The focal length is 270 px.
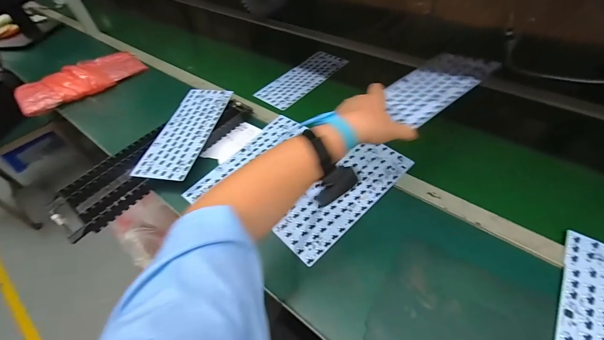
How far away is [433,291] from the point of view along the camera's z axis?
16.34 inches

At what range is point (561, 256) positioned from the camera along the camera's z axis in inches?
16.79

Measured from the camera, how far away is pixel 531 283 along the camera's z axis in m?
0.414

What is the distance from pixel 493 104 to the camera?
2.788 ft

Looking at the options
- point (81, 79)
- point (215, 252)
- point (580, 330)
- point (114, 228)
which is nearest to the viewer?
point (215, 252)

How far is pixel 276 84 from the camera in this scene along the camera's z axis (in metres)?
0.825

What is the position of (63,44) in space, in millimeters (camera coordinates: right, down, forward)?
(-1049, -553, 1211)

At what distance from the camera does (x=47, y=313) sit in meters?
1.527

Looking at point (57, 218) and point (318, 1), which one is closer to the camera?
point (57, 218)

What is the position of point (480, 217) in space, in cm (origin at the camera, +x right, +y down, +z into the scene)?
(31.8, 8.4, 49.1)

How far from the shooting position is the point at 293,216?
1.690 feet

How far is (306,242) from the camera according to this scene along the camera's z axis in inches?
18.99

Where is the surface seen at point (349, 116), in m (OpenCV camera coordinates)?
(0.071, -0.080, 0.413)

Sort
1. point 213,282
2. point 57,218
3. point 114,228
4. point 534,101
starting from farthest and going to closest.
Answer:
point 114,228, point 534,101, point 57,218, point 213,282

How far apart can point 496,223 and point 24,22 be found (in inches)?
69.98

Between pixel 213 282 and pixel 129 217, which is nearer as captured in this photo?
pixel 213 282

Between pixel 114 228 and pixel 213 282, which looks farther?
pixel 114 228

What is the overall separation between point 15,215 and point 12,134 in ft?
1.558

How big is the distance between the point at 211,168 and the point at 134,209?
19.83 inches

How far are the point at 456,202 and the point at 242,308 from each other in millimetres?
444

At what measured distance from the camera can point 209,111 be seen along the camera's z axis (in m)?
0.698

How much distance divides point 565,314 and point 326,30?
137.9 cm

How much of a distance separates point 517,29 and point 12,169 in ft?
8.361
